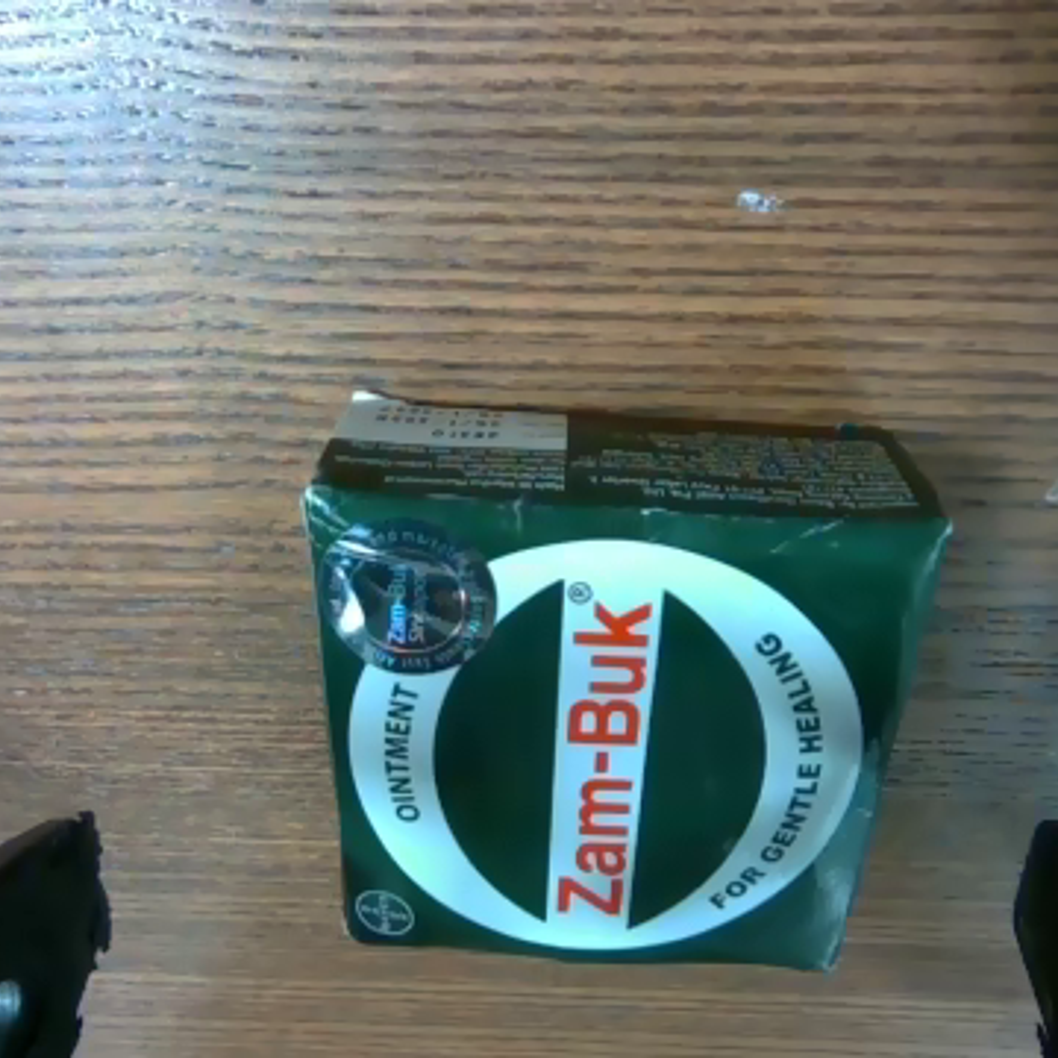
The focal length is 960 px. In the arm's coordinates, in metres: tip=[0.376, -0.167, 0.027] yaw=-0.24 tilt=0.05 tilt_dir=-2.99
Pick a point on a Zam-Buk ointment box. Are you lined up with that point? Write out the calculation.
Zam-Buk ointment box: at (624, 706)
Spot straight below the gripper: (563, 793)
Gap right in the picture ≈ 0.006 m
Gap up in the picture ≈ 0.012 m
Picture right, in the arm's axes = (cos(yaw), sin(yaw)) = (cos(-0.24), sin(-0.24)) = (0.971, -0.238)
Picture up, in the arm's axes = (-sin(yaw), cos(yaw)) = (0.238, 0.971)
Move = gap right × picture right + gap up × picture up = 0.006 × (0.971, -0.238) + 0.012 × (0.238, 0.971) = (0.009, 0.010) m
New position = tip + move = (0.376, -0.167) + (0.009, 0.010) = (0.385, -0.157) m
Distance to move = √(0.009² + 0.010²) = 0.013 m
Lined up (within 0.02 m)? 0.013 < 0.02, so yes
